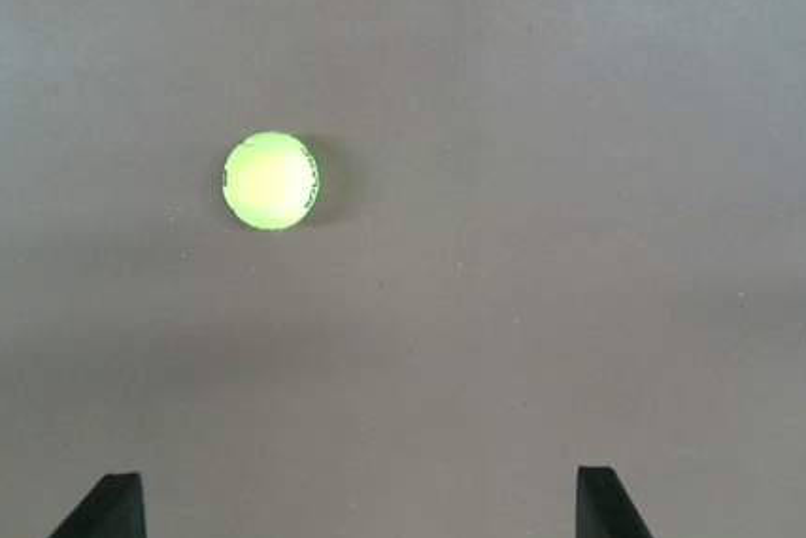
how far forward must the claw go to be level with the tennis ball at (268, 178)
About 34.9cm, forward only.
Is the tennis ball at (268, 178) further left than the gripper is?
Yes
